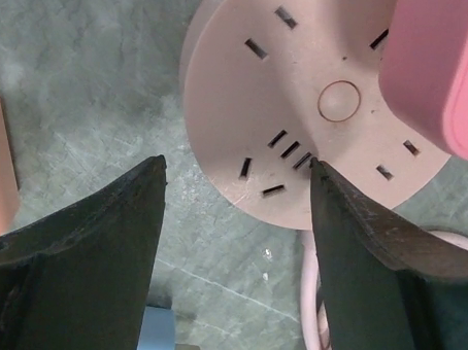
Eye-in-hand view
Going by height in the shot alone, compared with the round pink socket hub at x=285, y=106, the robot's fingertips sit lower.
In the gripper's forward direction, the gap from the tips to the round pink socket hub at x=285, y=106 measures 1 cm.
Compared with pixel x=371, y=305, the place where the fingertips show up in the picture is higher.
